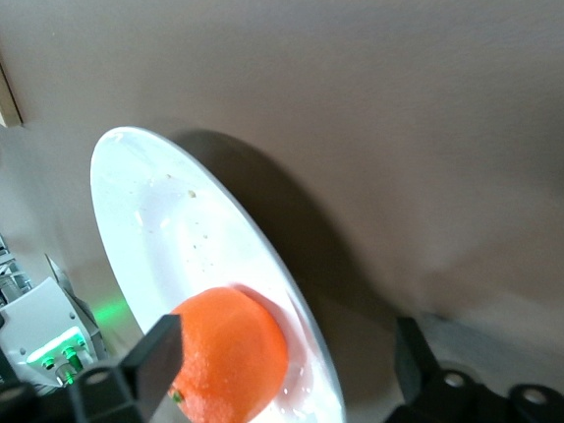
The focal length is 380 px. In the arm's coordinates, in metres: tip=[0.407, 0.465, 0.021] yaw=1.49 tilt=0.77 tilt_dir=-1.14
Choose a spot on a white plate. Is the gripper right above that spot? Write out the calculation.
White plate: at (180, 238)
Going straight down, the gripper lands at: (326, 296)
Error right in the image ≈ -0.112 m
Error up in the image ≈ -0.009 m (measured in the arm's xy plane; from this camera angle, the point appears above the landing spot)
Image right, in the arm's axes = (cos(yaw), sin(yaw)) = (cos(1.49), sin(1.49)) = (0.081, 0.997)
Image up, in the arm's axes = (-sin(yaw), cos(yaw)) = (-0.997, 0.081)
Move = error right × image right + error up × image up = -0.112 × (0.081, 0.997) + (-0.009) × (-0.997, 0.081) = (0.000, -0.112) m
Goal = tip + move = (0.407, 0.465) + (0.000, -0.112) = (0.407, 0.353) m
Length of the move = √(0.000² + (-0.112)²) = 0.112 m
Lined up (within 0.02 m)? 0.112 ≥ 0.02, so no
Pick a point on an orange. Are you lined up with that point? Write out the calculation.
Orange: at (232, 373)
Going straight down, the gripper lands at: (326, 296)
Error right in the image ≈ -0.025 m
Error up in the image ≈ -0.031 m
Image right, in the arm's axes = (cos(yaw), sin(yaw)) = (cos(1.49), sin(1.49)) = (0.081, 0.997)
Image up, in the arm's axes = (-sin(yaw), cos(yaw)) = (-0.997, 0.081)
Move = error right × image right + error up × image up = -0.025 × (0.081, 0.997) + (-0.031) × (-0.997, 0.081) = (0.029, -0.027) m
Goal = tip + move = (0.407, 0.465) + (0.029, -0.027) = (0.436, 0.438) m
Length of the move = √(0.029² + (-0.027)²) = 0.040 m
Lined up (within 0.02 m)? 0.040 ≥ 0.02, so no
